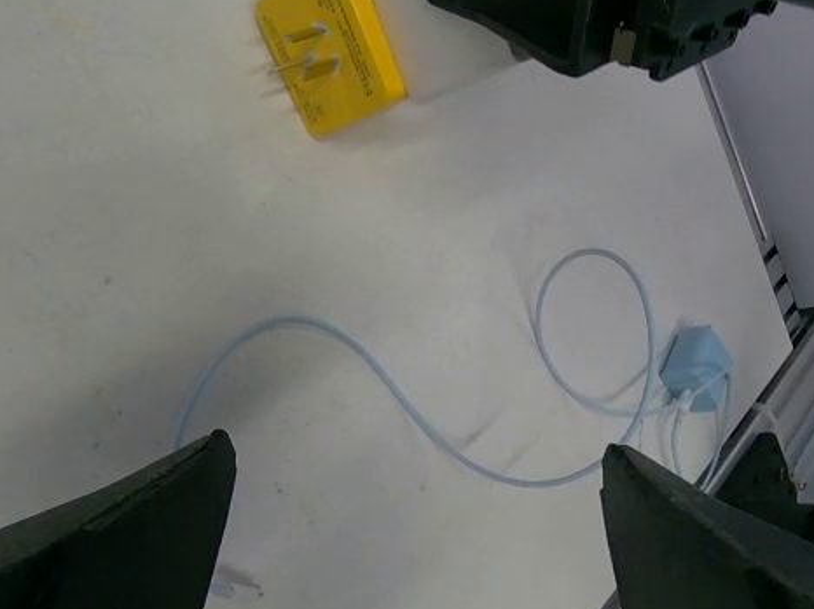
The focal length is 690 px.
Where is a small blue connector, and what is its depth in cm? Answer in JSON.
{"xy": [699, 360], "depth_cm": 45.4}
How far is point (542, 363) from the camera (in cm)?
39.1
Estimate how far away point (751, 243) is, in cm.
56.8
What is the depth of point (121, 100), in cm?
25.7
